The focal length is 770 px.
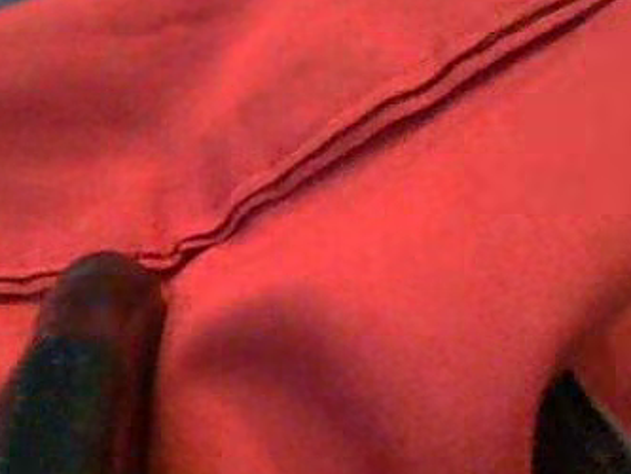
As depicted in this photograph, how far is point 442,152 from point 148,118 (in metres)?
0.045

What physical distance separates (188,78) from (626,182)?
0.059 metres

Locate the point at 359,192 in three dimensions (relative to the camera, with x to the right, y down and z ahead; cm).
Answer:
(0.4, -0.5, 8.5)

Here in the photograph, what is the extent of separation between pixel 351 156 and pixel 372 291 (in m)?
0.025

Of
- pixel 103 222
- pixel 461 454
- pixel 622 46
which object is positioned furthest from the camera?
pixel 103 222

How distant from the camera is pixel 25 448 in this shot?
57mm

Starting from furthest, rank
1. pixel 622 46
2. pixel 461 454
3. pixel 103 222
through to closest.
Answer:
pixel 103 222
pixel 622 46
pixel 461 454

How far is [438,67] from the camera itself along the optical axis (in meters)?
0.087

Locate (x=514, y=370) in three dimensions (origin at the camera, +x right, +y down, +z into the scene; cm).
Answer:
(1.6, 1.1, 6.3)

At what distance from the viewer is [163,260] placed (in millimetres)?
98

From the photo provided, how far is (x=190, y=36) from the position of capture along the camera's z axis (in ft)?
0.353

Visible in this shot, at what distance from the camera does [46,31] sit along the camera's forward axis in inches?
4.20

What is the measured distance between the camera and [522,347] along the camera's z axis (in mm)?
64

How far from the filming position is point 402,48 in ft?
0.297

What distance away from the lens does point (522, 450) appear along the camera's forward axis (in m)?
0.060

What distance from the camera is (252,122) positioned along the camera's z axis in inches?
3.87

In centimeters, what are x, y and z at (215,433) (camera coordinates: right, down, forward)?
(-1.0, 1.9, 7.3)

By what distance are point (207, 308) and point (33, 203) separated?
0.127ft

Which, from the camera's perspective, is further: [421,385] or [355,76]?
[355,76]

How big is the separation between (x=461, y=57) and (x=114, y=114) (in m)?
0.049

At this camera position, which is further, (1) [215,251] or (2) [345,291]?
(1) [215,251]

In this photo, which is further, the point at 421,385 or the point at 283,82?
the point at 283,82
